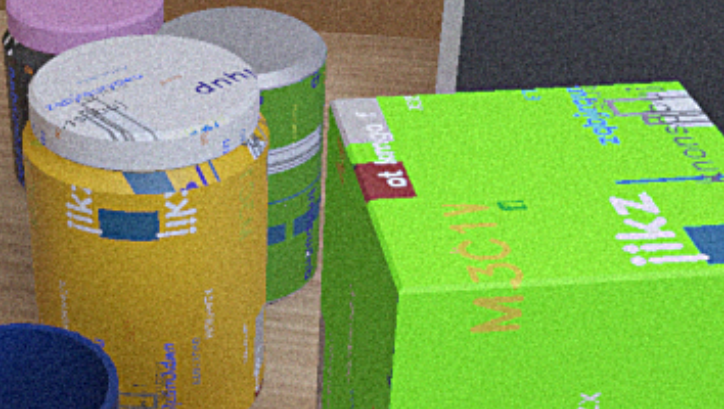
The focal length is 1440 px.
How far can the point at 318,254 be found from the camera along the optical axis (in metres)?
0.634

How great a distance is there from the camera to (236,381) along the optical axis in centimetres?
53.3

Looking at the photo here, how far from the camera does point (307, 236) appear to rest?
0.613 meters

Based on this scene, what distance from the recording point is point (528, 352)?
0.247 meters

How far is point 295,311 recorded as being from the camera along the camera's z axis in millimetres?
615

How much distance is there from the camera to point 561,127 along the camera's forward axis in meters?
0.287

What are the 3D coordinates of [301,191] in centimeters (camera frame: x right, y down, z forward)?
(-2.5, -0.5, 59.6)

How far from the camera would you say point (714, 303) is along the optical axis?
0.817 ft

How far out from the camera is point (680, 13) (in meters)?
0.668
